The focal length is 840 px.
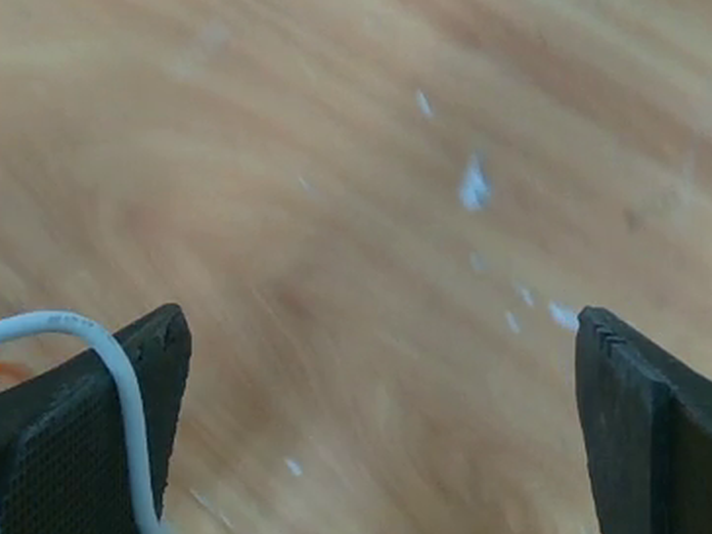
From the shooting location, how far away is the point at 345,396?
0.219m

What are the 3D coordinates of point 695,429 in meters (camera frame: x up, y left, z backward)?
(-0.018, -0.037, -0.090)

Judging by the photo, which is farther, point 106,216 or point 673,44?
point 106,216

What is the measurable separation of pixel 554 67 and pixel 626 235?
0.167 feet

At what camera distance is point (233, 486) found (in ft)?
0.723

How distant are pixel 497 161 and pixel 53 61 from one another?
14.0 centimetres

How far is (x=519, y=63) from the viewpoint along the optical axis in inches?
8.95

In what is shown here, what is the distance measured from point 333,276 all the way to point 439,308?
0.030m

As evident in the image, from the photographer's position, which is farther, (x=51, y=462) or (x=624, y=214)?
(x=624, y=214)

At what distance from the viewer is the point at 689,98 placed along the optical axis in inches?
8.45

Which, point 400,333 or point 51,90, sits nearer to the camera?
point 400,333

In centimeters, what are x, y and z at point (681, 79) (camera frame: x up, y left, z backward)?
(5.0, -8.7, -21.6)

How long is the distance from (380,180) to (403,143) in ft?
0.040

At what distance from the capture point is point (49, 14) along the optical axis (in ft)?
0.870

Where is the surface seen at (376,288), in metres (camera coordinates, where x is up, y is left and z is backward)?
(-0.005, -0.006, -0.223)

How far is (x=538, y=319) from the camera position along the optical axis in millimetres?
212

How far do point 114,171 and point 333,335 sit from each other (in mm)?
82

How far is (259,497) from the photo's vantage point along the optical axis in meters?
0.218

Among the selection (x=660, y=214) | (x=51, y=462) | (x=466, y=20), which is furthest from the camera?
(x=466, y=20)

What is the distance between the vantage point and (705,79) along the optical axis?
215mm

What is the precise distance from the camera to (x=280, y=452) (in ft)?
0.721

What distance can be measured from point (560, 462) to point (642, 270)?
5.2 centimetres

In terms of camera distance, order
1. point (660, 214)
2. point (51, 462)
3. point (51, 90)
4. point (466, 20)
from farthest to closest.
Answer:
point (51, 90) > point (466, 20) > point (660, 214) > point (51, 462)
